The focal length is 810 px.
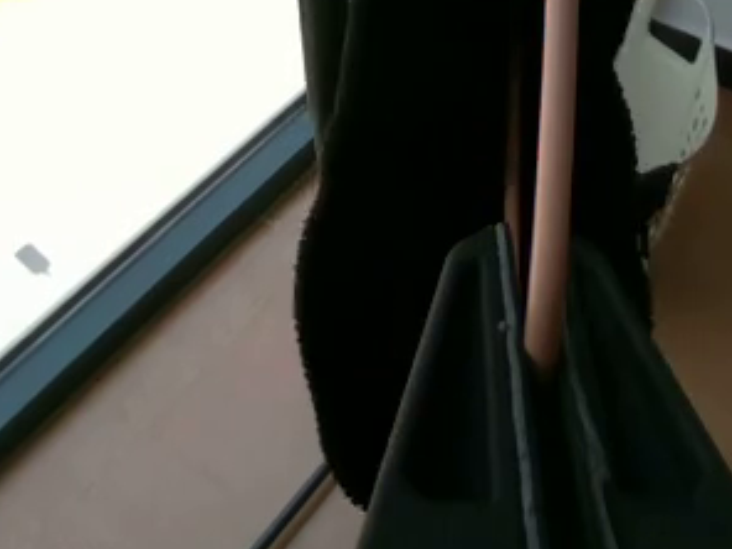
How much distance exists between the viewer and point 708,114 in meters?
1.176

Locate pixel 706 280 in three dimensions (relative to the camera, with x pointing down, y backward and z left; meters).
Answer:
(0.011, -1.348, -0.600)

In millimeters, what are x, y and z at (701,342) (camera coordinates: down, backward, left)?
(114, -1275, -560)

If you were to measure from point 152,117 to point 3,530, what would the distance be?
703 millimetres

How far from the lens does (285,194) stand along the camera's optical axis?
5.229ft

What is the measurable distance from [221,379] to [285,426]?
14.6 cm

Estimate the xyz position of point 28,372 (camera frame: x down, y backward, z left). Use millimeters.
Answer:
(159, -1355, 538)

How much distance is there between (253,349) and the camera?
4.524 ft

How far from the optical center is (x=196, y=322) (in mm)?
1430

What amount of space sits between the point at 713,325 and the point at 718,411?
0.546 feet

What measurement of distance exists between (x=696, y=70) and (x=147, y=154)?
944 millimetres

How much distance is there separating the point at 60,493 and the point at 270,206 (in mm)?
624

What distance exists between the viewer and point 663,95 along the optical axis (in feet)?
4.203

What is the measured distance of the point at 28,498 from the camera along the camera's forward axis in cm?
127.8

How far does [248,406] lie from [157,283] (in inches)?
11.30

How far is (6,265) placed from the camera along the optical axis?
1363mm

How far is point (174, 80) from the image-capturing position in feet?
4.712

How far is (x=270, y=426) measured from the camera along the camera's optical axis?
4.228ft
